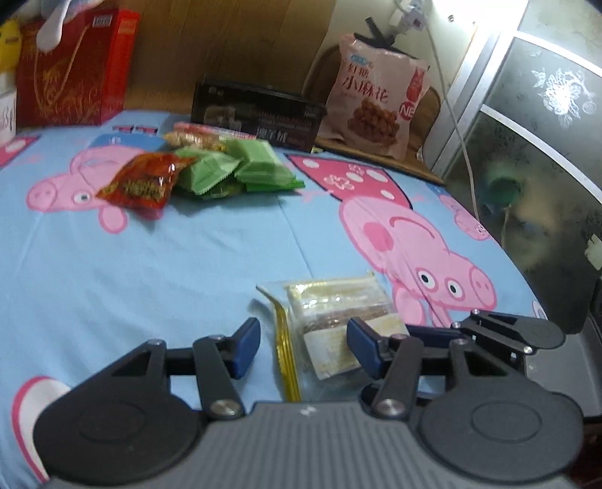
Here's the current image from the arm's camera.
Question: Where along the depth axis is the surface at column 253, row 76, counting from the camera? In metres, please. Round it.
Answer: About 0.45 metres.

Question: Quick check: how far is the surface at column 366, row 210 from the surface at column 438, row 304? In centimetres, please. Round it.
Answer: Close to 14 centimetres.

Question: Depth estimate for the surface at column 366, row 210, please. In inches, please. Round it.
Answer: Around 13 inches.

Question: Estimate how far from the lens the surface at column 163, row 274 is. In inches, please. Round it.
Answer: It's roughly 7 inches from the lens.

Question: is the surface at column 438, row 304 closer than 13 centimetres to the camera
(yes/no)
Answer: No.

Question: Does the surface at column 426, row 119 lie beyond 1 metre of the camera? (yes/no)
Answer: No.

